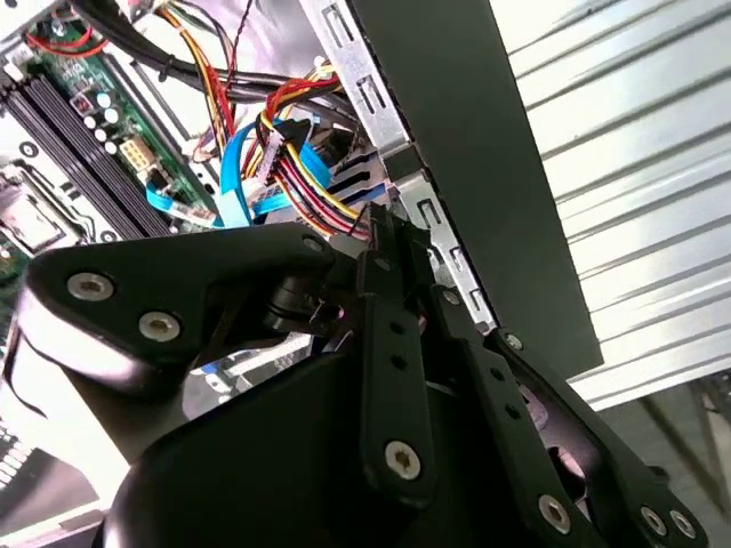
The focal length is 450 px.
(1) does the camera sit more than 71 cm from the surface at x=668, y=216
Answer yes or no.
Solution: No.
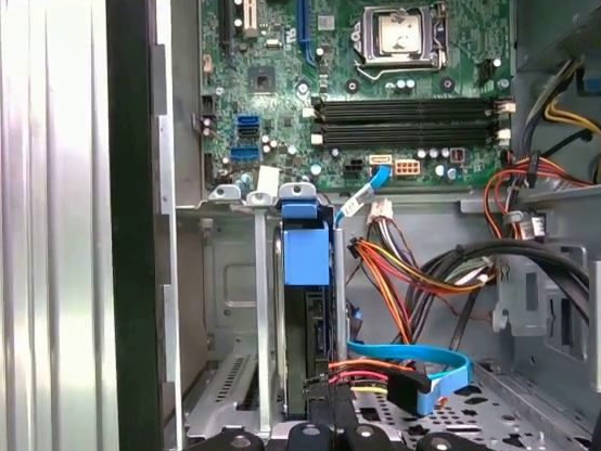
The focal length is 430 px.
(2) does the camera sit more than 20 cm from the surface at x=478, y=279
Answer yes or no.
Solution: Yes.
